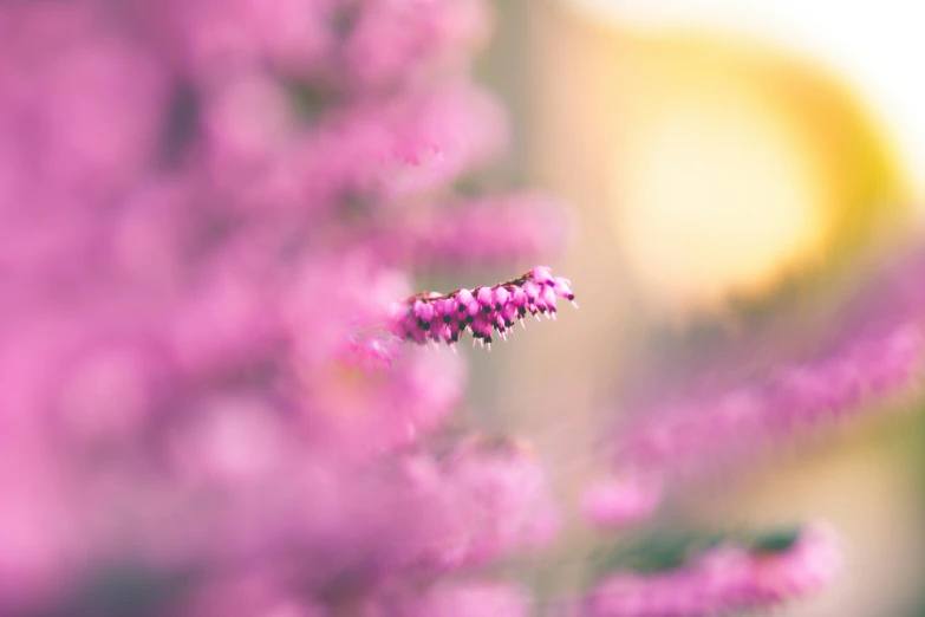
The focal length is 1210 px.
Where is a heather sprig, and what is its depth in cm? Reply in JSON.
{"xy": [481, 309], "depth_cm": 22.8}
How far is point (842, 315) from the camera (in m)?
0.327
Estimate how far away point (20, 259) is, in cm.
23.2
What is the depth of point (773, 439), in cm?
32.0
